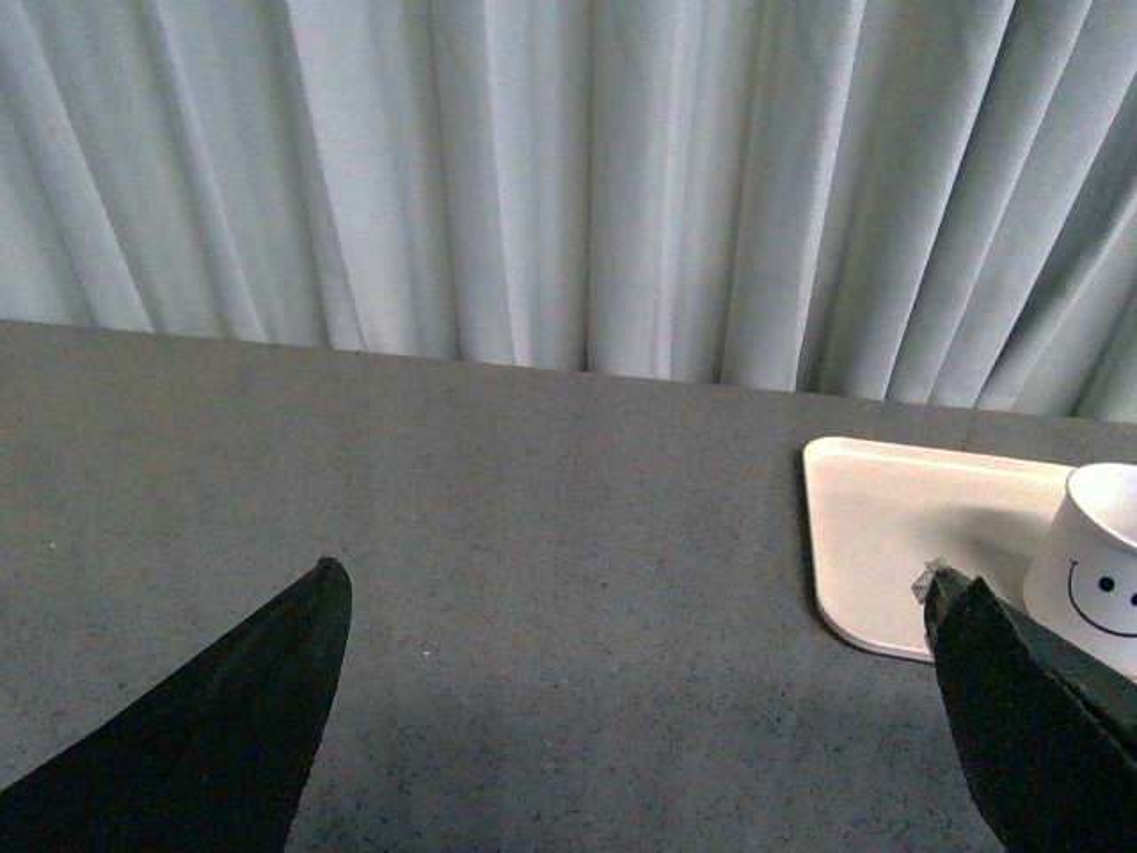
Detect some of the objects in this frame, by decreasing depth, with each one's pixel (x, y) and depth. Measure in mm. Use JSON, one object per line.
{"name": "gray curtain", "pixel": [919, 201], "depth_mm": 560}
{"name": "beige tray", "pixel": [878, 512], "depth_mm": 518}
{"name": "white smiley mug", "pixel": [1081, 583], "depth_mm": 390}

